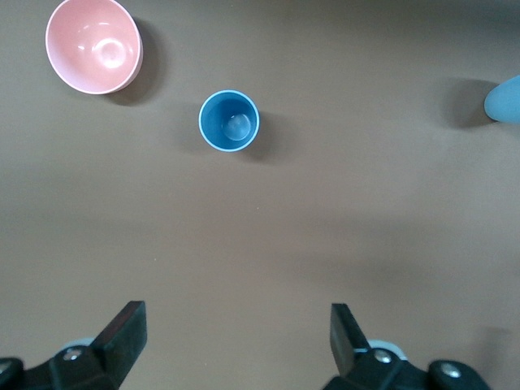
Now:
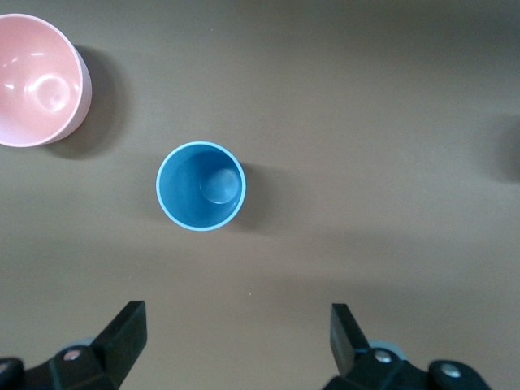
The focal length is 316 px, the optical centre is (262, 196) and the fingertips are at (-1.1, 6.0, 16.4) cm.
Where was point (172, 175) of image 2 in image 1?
[207, 115]
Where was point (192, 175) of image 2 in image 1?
[218, 117]
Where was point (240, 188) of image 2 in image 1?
[254, 124]
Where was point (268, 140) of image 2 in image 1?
[273, 93]
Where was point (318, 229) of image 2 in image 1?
[309, 162]
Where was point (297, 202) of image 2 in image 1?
[294, 141]
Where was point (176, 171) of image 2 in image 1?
[209, 113]
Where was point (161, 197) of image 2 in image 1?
[202, 128]
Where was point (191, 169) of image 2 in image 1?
[218, 112]
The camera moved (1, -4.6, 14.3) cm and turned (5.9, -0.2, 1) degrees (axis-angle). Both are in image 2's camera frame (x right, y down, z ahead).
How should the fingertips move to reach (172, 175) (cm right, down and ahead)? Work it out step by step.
Match in image 1: (207, 115)
Lens distortion: small
With the camera's turn undone = (207, 115) rotated by (-5.9, 0.2, -1) degrees = (208, 150)
Parallax in x = 208 - 172 = 36 px
Pixels from centre = 208 - 262 = -54 px
Depth = (focal length × move right - pixels from centre × move ahead) / parallax = (316 × 1 - (-54) × 14.3) / 36 = (316 - (-772.2)) / 36 = 1088.2 / 36 = 30.2 cm
Right of the camera = (x - centre x) × depth / focal length = (172 - 262) × 30.2 / 316 = -8.6 cm
Down from the camera = (y - centre y) × depth / focal length = (175 - 196) × 30.2 / 316 = -2.0 cm
From the fingertips = (right, down, depth) - fingertips = (-8.6, -2.0, 30.2) - (-1.1, 6.0, 16.4) = (-7.5, -8.0, 13.8) cm
Between the fingers? no
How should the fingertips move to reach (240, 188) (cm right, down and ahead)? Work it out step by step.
Match in image 1: (254, 124)
Lens distortion: small
With the camera's turn undone = (254, 124) rotated by (-5.9, 0.2, -1) degrees = (254, 158)
Parallax in y = 158 - 188 = -30 px
Pixels from centre = 158 - 196 = -38 px
Depth = (focal length × move down - pixels from centre × move ahead) / parallax = (316 × (-4.6) - (-38) × 14.3) / (-30) = (-1453.6 - (-543.4)) / (-30) = -910.2 / (-30) = 30.3 cm
Right of the camera = (x - centre x) × depth / focal length = (240 - 262) × 30.3 / 316 = -2.1 cm
Down from the camera = (y - centre y) × depth / focal length = (188 - 196) × 30.3 / 316 = -0.8 cm
From the fingertips = (right, down, depth) - fingertips = (-2.1, -0.8, 30.3) - (-1.1, 6.0, 16.4) = (-1.0, -6.8, 13.9) cm
Between the fingers? no
